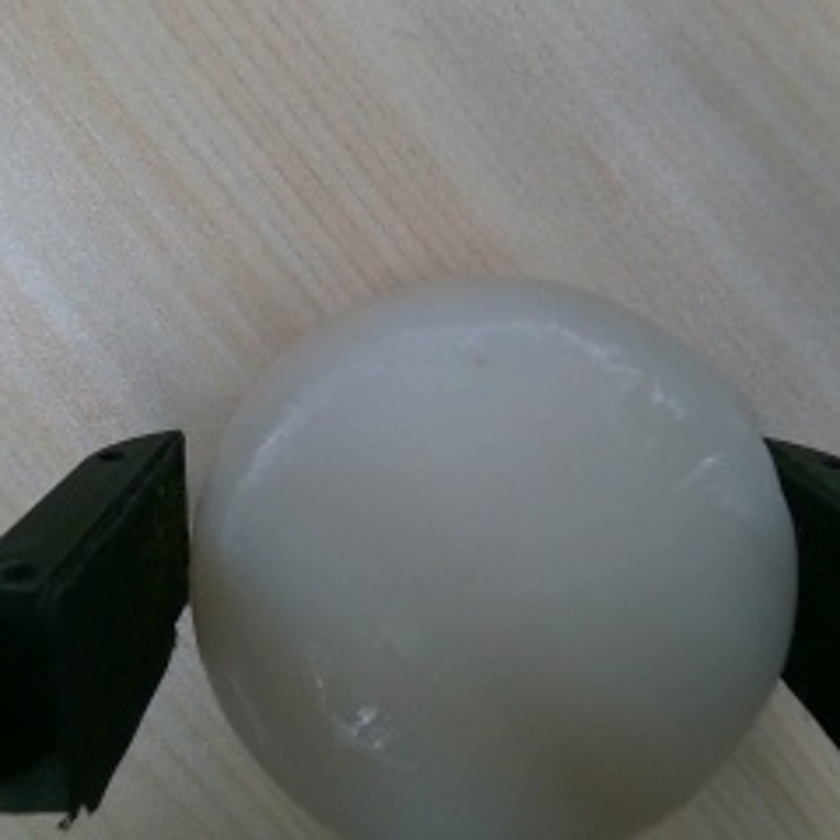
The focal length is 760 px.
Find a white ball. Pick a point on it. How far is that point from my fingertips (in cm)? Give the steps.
Where the fingertips would meet: pixel (443, 463), depth ≈ 11.2 cm
White ball: pixel (495, 565), depth ≈ 7.2 cm
Forward = object depth - fingertip depth = 7.2 - 11.2 = -4.0 cm
Right of the fingertips ≈ 0.2 cm
Down from the fingertips ≈ 0.7 cm
Distance = √(forward² + right² + down²) = √((-4.0)² + 0.2² + 0.7²) = 4.1 cm
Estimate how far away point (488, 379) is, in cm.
7.2
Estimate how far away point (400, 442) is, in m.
0.072
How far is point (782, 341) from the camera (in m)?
0.108
